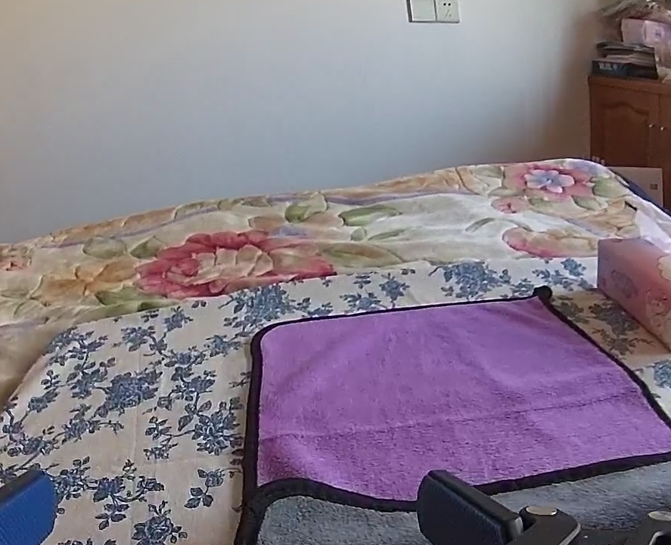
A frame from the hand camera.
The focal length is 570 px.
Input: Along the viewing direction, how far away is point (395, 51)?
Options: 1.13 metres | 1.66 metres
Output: 1.66 metres
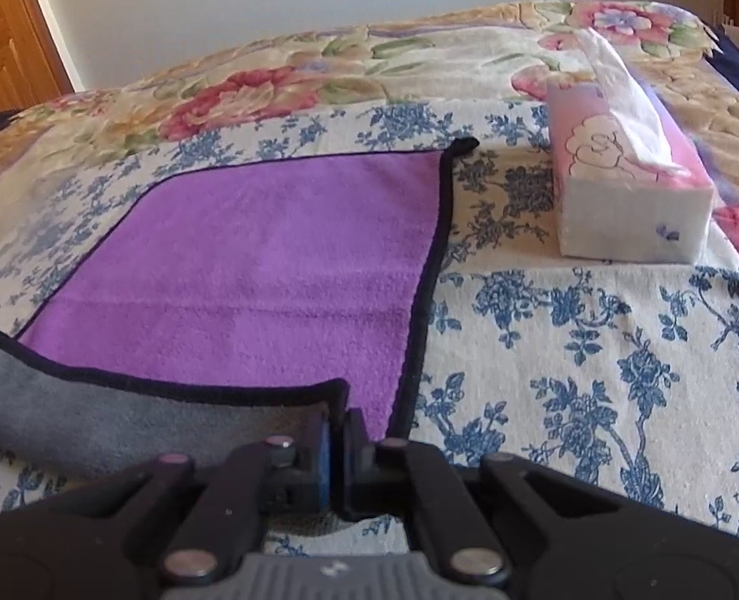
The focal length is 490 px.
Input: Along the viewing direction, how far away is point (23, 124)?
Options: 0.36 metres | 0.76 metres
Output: 0.76 metres
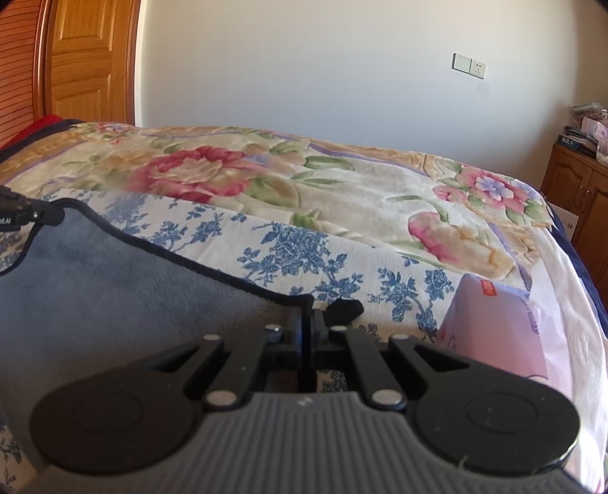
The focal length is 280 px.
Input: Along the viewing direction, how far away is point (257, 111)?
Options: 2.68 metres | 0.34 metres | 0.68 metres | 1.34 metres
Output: 1.34 metres
